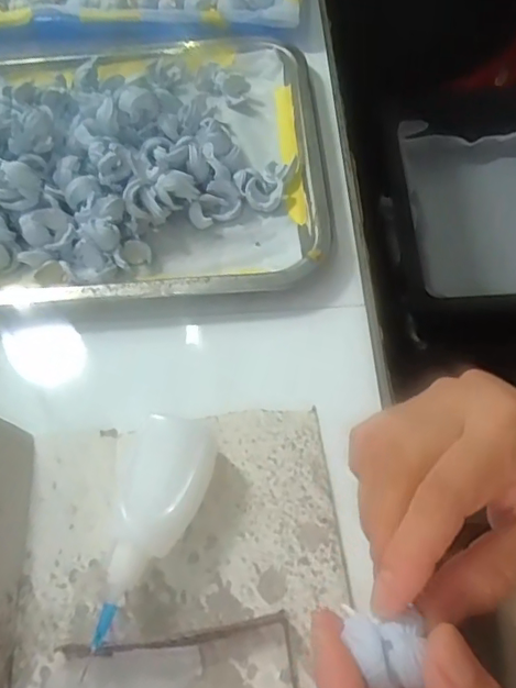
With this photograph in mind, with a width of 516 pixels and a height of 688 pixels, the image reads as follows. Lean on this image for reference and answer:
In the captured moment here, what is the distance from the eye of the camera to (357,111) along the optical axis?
0.694 meters

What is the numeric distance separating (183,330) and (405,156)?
478mm

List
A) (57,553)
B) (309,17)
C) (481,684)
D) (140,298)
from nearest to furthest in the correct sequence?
(481,684)
(57,553)
(140,298)
(309,17)

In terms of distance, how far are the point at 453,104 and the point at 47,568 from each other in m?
0.692

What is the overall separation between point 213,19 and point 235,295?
286 mm

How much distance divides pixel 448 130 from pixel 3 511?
674mm

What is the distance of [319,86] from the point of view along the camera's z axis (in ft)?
1.636

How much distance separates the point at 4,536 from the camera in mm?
304

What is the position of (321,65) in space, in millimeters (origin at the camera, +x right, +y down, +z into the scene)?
(55, -239, 512)

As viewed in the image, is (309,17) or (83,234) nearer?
(83,234)

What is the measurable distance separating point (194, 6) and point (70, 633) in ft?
1.607

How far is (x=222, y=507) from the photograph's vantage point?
32.2cm

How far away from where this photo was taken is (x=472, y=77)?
3.313 ft

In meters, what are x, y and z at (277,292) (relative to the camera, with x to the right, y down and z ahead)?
(0.012, -0.032, 0.378)

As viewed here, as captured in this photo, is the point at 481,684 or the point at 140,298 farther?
the point at 140,298

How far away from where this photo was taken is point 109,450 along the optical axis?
0.342 meters

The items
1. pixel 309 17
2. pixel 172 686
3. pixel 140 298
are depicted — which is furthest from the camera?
pixel 309 17

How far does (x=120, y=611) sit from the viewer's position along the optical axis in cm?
30.1

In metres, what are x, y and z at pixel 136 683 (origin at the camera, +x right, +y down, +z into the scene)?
(-0.053, 0.147, 0.281)

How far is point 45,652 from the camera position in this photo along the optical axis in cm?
29.1

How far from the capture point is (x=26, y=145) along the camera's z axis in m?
0.417

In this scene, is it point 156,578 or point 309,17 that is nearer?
point 156,578

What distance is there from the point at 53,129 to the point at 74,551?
0.279 metres
